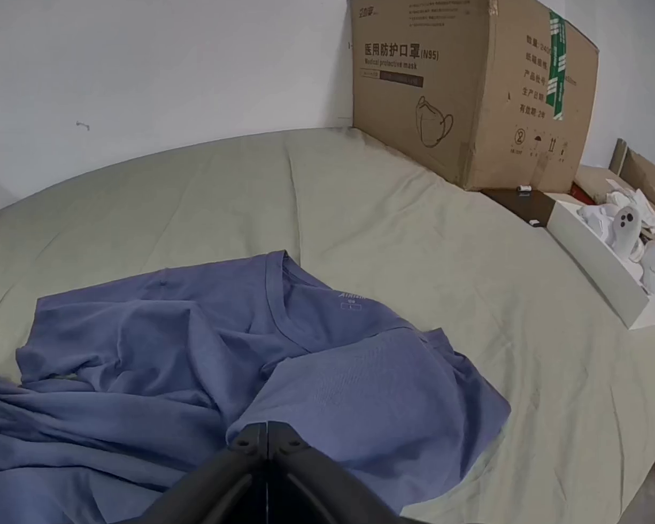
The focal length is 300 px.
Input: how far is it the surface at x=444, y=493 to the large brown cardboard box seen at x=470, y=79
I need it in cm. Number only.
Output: 69.0
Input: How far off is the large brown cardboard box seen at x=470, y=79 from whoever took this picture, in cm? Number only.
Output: 53.4
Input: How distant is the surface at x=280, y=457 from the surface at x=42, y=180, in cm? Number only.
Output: 120.0
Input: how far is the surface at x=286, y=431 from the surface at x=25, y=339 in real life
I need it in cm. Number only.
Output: 39.1
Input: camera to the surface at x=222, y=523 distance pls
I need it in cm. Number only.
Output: 5.0
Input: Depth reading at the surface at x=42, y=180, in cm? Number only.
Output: 70.9
